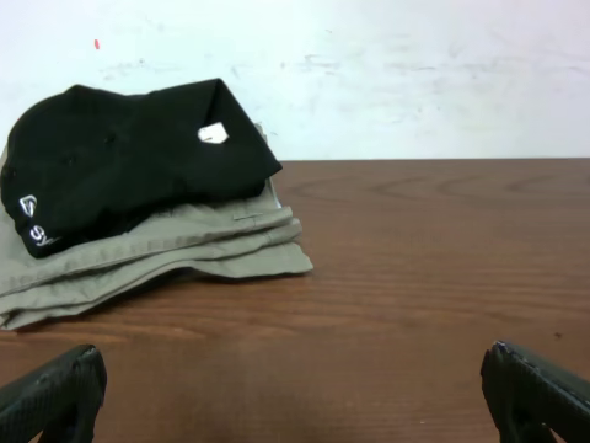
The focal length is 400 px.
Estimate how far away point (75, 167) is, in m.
0.33
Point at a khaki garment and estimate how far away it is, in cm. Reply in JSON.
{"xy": [228, 239], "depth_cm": 35.7}
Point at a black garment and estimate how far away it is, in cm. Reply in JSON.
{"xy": [111, 160], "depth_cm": 33.3}
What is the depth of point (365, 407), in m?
0.27
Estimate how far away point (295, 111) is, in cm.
57.8
